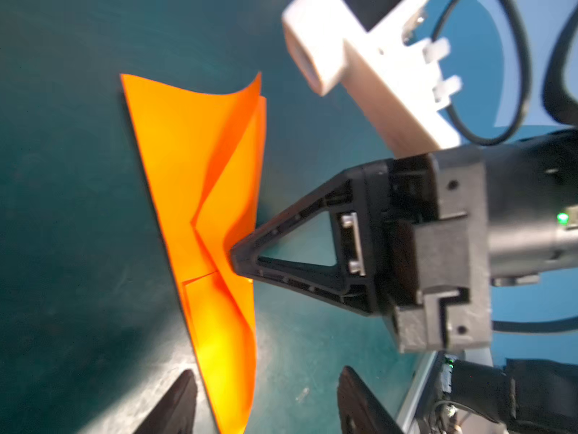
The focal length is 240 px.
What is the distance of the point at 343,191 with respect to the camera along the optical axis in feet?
0.377

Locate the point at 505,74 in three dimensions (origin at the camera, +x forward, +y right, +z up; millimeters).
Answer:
(457, 362, 224)

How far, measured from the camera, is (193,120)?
139mm

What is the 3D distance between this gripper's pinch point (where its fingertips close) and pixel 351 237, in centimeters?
6.4

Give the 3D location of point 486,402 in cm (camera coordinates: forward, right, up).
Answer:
(31.1, 24.3, -21.5)

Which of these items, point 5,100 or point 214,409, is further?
point 214,409

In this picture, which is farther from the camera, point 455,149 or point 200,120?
point 200,120

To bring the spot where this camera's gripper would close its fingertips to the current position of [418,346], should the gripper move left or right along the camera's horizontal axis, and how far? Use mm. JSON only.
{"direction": "right", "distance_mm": 56}

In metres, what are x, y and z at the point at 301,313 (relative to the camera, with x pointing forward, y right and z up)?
(0.183, 0.009, -0.069)

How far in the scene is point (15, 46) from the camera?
91 mm

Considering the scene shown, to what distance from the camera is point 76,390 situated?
0.292ft

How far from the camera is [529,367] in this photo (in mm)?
306

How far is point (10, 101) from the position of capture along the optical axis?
88 mm

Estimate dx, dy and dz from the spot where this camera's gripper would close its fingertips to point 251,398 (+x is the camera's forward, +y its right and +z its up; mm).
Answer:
(51, -14, -49)

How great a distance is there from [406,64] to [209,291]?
133 mm

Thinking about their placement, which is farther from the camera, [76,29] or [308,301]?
[308,301]

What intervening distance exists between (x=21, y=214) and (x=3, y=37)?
65 mm

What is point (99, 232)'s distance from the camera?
0.334 feet

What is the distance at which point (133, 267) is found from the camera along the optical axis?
0.359 ft

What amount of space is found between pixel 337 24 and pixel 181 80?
9.1 cm

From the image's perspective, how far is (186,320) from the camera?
0.403 feet

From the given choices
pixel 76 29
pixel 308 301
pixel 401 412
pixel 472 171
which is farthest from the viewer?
pixel 401 412

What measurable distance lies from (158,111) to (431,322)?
0.499 feet

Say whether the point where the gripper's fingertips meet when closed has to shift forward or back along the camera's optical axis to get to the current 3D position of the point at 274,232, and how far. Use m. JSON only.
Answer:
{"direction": "forward", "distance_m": 0.038}

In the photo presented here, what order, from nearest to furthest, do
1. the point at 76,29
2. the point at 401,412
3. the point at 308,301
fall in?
1. the point at 76,29
2. the point at 308,301
3. the point at 401,412

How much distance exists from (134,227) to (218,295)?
0.056m

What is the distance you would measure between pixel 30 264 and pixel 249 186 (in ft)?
0.361
